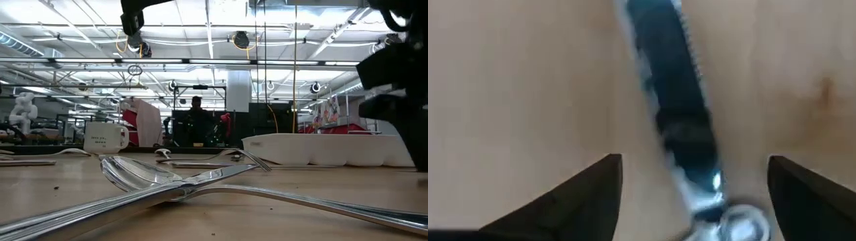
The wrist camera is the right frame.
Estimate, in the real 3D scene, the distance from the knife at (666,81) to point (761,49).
Approx. 3.3 cm

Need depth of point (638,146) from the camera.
Approx. 11.5 cm

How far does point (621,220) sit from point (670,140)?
Approx. 3.8 cm

